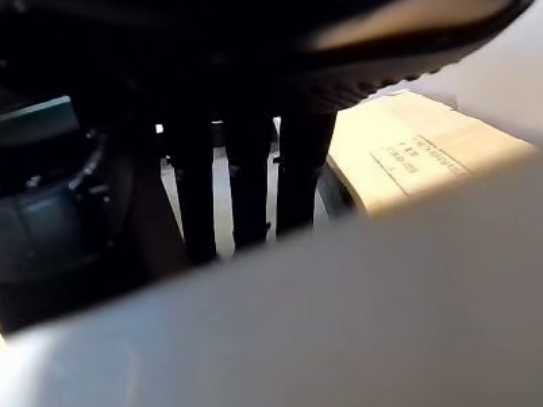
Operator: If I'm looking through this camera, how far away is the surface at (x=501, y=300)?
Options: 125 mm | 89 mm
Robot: 89 mm
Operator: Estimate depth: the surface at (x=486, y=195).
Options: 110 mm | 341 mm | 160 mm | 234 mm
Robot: 110 mm
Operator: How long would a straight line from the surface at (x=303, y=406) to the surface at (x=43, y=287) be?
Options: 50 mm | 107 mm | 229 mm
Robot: 50 mm
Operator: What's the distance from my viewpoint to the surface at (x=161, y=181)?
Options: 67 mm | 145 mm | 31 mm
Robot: 67 mm
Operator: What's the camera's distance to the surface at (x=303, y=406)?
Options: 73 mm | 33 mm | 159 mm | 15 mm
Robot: 73 mm
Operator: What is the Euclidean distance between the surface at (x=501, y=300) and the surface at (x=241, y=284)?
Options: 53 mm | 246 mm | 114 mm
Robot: 53 mm
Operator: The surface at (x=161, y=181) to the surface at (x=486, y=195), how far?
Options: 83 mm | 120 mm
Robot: 83 mm
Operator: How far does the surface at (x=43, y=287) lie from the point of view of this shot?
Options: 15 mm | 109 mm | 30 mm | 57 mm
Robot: 57 mm
